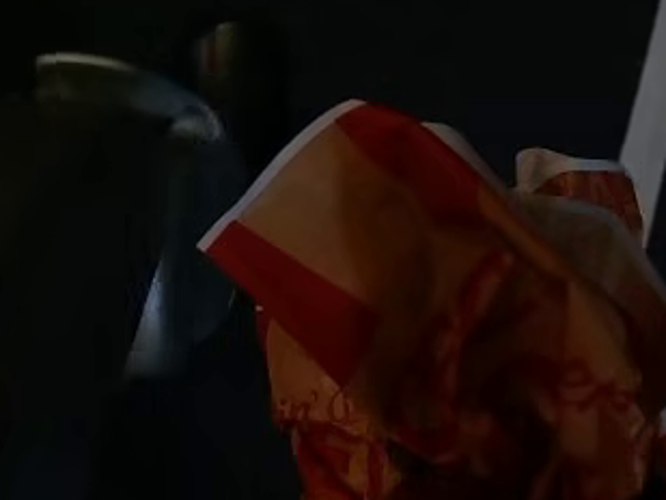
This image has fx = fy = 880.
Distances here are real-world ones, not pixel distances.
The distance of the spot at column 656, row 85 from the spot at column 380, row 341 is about twenty-two inches.
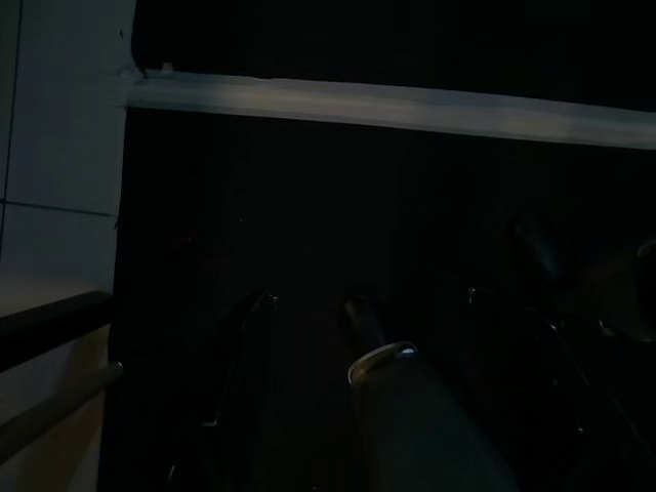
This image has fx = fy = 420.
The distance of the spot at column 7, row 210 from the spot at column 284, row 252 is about eighteen inches.
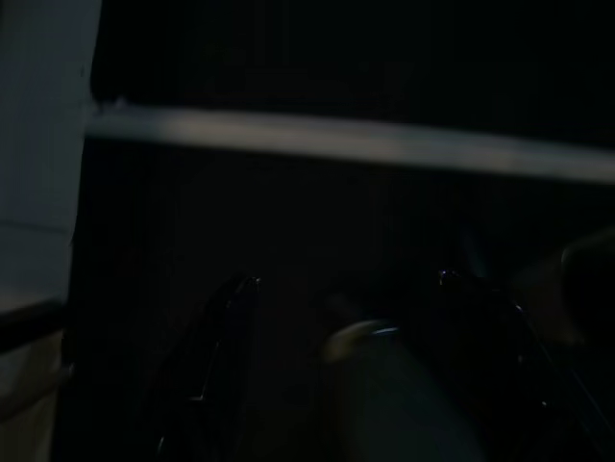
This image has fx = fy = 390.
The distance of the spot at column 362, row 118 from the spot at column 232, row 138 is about nine inches.
